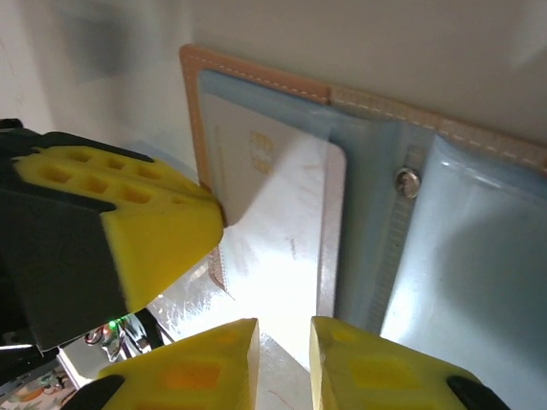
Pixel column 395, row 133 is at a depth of 7.8 cm.
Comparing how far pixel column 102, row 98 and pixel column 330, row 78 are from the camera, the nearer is pixel column 330, row 78.
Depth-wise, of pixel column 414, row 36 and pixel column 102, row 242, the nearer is pixel column 414, row 36.
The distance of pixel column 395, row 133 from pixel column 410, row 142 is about 0.4 cm.
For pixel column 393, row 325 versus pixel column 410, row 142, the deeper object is pixel column 393, row 325.
